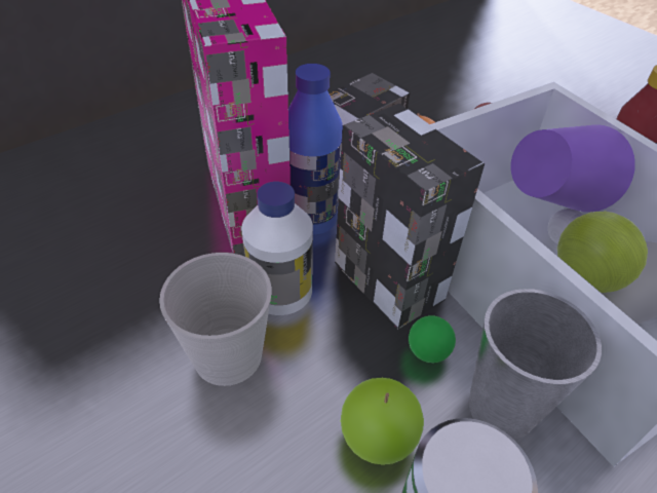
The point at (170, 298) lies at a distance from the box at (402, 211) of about 19 cm.
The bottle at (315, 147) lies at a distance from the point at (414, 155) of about 12 cm.
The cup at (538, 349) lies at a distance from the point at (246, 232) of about 25 cm.
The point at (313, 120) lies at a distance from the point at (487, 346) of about 25 cm.
